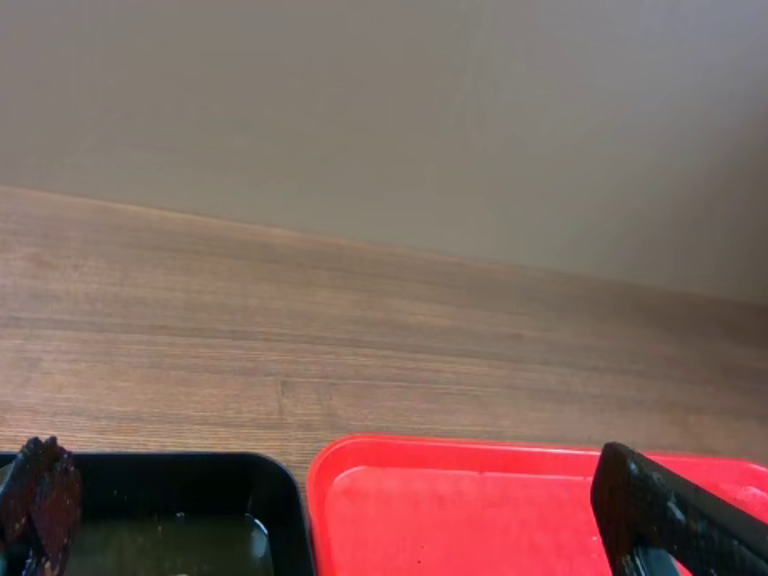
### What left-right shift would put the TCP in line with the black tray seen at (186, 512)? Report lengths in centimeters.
left by 7.6 cm

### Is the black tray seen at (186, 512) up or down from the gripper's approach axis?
down

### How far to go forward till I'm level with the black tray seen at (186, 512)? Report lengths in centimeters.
about 11.8 cm

